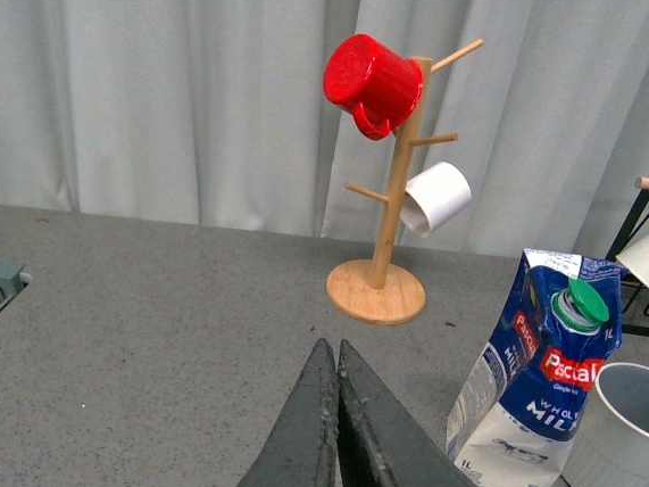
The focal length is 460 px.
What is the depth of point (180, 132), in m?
0.66
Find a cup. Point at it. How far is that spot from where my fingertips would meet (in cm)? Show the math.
Where the fingertips would meet: pixel (330, 355), depth: about 10.2 cm
Cup: pixel (374, 83), depth: about 39.9 cm
Forward = object depth - fingertip depth = 39.9 - 10.2 = 29.7 cm
Right of the fingertips: about 6.9 cm
Down from the fingertips: about -18.5 cm
Straight-line distance = sqrt(forward^2 + right^2 + down^2) = sqrt(29.7^2 + 6.9^2 + (-18.5)^2) = 35.7 cm
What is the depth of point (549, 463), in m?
0.33
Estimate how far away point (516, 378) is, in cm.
30.9
